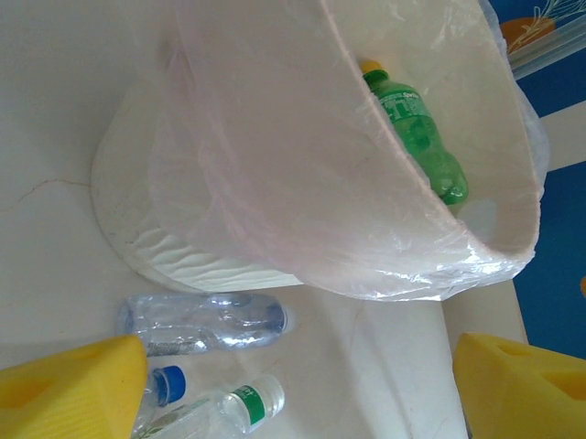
I'd like the distance from the camera to the spot at [107, 252]. 0.328 m
Determine whether the spot at [218, 173] or the spot at [407, 162] is closer to the camera. The spot at [407, 162]
The spot at [239, 18]: more than 0.078 m from the lens or not? Answer yes or no. Yes
Is the spot at [537, 56] further back in the scene than the spot at [2, 94]? Answer yes or no. Yes
What distance separates the spot at [11, 273] from the camera? 0.276 m
